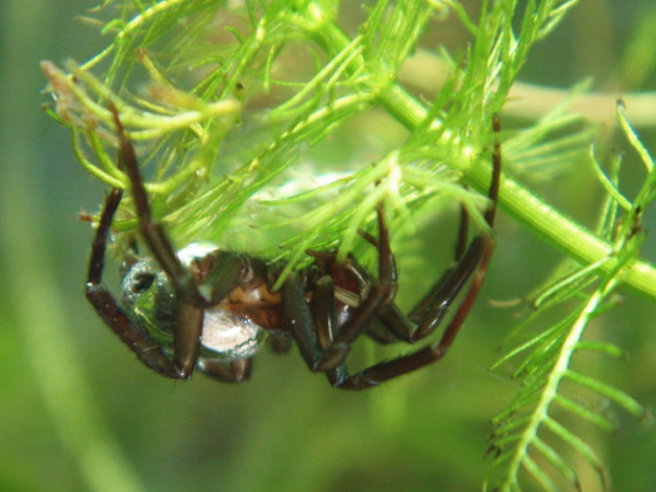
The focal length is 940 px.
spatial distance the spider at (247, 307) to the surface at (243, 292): 1 mm
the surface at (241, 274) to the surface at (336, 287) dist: 5 mm
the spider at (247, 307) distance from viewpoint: 48 mm
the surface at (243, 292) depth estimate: 48 mm
